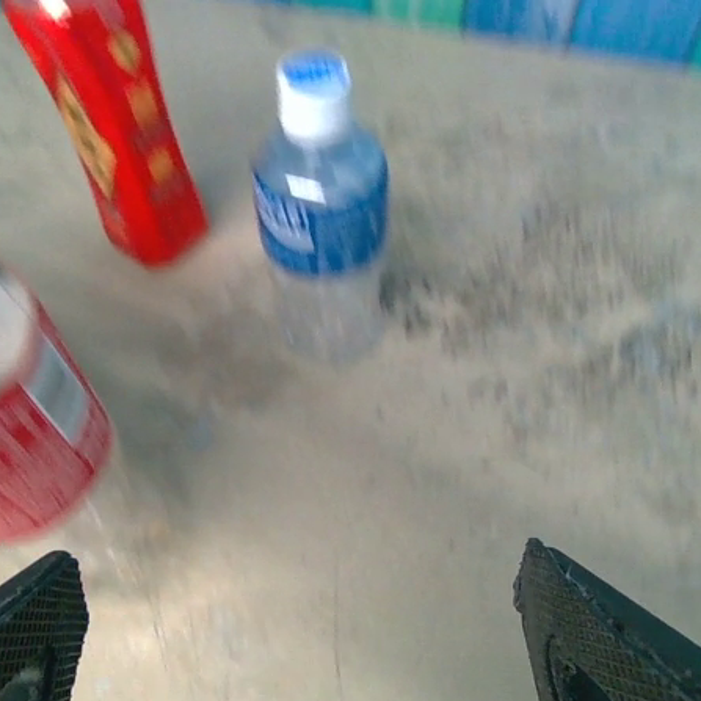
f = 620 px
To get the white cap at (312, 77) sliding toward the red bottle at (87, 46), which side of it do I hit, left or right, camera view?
right
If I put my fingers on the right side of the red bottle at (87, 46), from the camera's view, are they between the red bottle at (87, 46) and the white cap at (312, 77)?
yes
